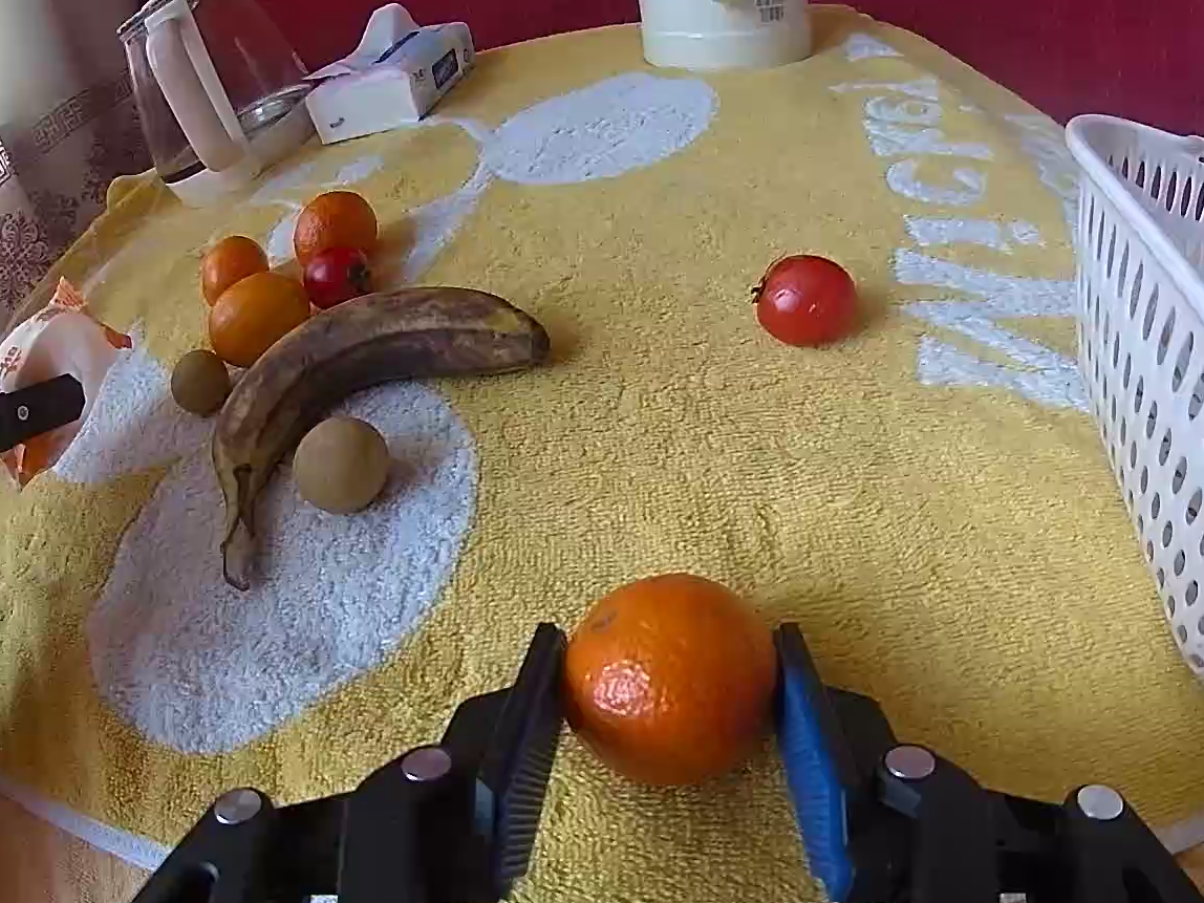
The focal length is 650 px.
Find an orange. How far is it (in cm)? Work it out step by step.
Location: (671, 658)
Opposite edges: (565, 679), (774, 679)
Span in pixels = 774 - 565 = 209 px
Actual span ≈ 3.5 cm
Depth = focal length · actual span / span in pixels = 650 · 3.5 / 209 = 10.9 cm
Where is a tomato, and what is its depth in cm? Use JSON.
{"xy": [805, 298], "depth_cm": 17.4}
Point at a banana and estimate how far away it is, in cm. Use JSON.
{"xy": [421, 331], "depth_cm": 18.4}
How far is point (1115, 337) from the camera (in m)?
0.12
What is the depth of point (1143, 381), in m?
0.10
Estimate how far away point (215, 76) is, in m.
0.31
